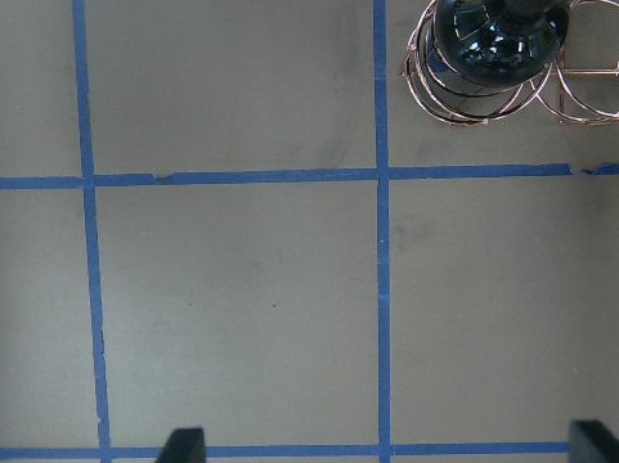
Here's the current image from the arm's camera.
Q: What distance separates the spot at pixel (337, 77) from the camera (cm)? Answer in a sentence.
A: In camera coordinates, the spot at pixel (337, 77) has a depth of 47.5 cm.
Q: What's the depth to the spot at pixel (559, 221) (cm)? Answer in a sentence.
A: Relative to the camera, the spot at pixel (559, 221) sits at a depth of 47.7 cm.
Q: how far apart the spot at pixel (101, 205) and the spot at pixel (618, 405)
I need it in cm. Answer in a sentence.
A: The real-world distance between the spot at pixel (101, 205) and the spot at pixel (618, 405) is approximately 46.7 cm.
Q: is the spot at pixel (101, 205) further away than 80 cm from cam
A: No
